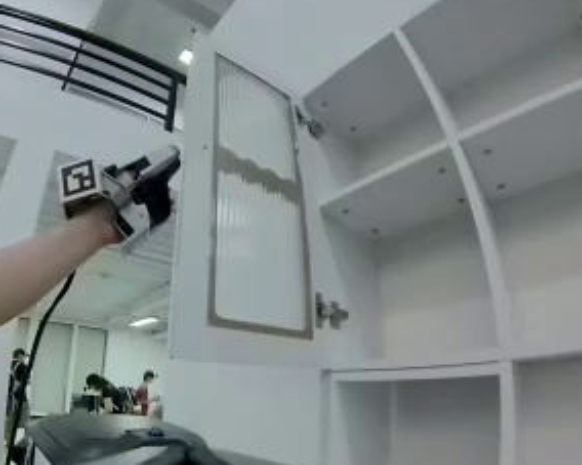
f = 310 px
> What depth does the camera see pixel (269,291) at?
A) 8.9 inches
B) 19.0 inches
B
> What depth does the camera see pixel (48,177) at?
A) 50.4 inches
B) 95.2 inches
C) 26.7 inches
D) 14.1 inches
A
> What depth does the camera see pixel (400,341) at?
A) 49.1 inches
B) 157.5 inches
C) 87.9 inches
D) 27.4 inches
D
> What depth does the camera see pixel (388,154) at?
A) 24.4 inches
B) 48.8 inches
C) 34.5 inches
C
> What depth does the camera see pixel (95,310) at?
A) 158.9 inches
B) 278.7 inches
A
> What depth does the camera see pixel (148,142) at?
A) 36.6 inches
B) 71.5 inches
B
